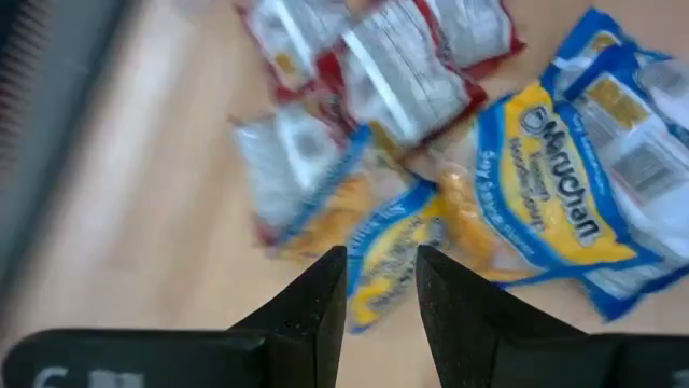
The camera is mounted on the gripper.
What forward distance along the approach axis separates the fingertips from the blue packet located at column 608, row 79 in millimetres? 169
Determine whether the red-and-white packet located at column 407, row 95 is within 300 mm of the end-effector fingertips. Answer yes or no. yes
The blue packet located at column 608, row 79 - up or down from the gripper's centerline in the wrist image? up
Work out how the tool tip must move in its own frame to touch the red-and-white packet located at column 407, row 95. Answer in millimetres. 39 to the right, then 36 up, then 205 forward
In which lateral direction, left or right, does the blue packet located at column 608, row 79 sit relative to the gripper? right
